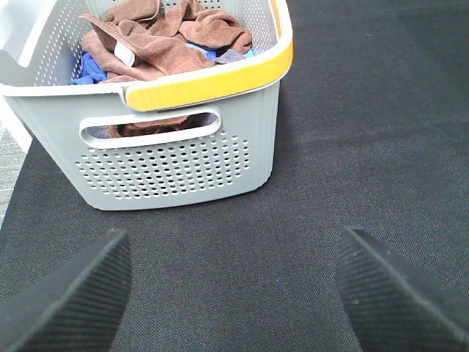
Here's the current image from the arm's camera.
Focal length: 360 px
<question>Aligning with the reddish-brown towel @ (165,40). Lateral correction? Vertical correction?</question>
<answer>Left by 7.7 centimeters, up by 5.1 centimeters</answer>
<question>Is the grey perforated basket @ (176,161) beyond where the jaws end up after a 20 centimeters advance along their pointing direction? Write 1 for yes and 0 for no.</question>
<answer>1</answer>
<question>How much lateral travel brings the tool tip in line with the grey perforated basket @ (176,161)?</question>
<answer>Left by 5.3 centimeters</answer>
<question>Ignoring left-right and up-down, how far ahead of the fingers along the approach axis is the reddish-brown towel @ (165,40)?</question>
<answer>36.1 centimeters</answer>
